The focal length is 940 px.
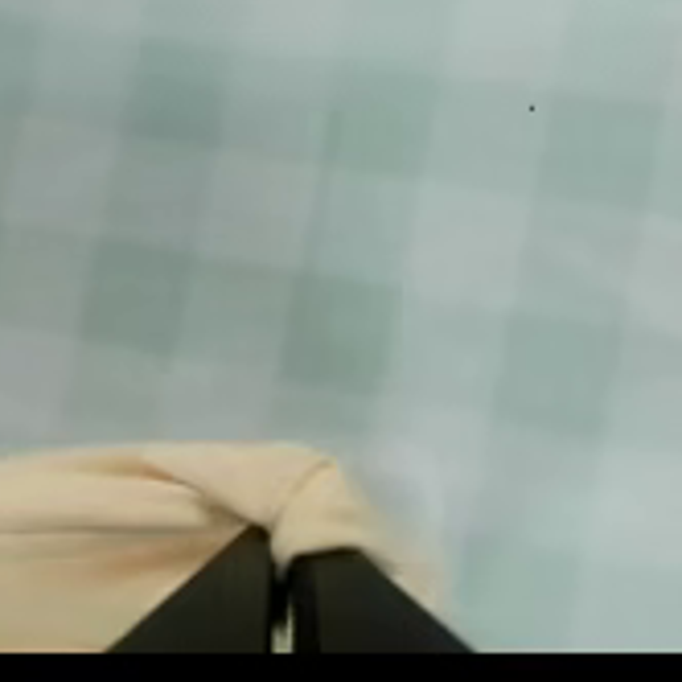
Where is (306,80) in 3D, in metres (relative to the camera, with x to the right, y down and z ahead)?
(-0.013, -0.098, 0.357)

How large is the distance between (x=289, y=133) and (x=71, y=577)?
179mm

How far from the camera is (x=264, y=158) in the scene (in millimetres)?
356

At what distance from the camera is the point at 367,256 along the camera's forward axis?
350 millimetres

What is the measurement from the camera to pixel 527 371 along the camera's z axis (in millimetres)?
342

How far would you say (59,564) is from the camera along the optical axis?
309 mm

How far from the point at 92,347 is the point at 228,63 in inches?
4.73

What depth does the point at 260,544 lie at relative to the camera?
0.574ft

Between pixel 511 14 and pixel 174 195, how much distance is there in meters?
0.14

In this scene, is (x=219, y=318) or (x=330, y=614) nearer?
(x=330, y=614)

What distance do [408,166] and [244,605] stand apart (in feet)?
0.77

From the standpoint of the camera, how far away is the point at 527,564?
1.102 feet

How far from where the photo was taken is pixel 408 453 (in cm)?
34.3

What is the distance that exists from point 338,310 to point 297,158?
0.06 meters

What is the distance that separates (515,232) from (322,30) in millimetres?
105

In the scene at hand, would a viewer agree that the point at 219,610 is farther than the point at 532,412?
No

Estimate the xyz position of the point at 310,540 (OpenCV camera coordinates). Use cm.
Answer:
(-0.6, 3.8, 17.9)

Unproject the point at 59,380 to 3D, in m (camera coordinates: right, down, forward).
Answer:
(-0.108, 0.015, 0.356)

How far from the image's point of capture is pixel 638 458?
0.34 metres

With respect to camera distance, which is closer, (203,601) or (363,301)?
(203,601)

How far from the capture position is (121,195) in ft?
1.18
